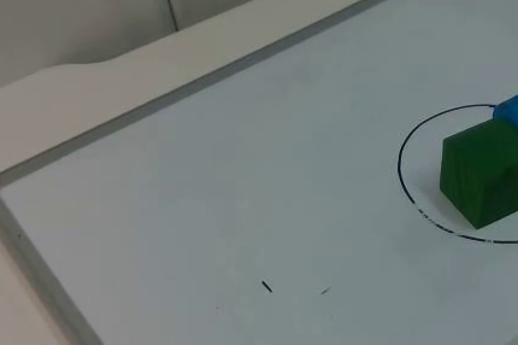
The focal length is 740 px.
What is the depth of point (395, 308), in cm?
48.5
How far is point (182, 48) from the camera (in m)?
0.708
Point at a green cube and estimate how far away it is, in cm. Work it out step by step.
Location: (490, 163)
Edges: (471, 128), (511, 213)
Apparent size = sqrt((511 - 471)^2 + (213 - 128)^2) = 94 px
True size: about 6.7 cm
Depth = focal length * true size / apparent size = 740 * 6.7 / 94 = 52.7 cm
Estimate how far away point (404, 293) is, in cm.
49.3
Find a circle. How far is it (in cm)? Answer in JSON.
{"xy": [451, 229], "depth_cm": 52.8}
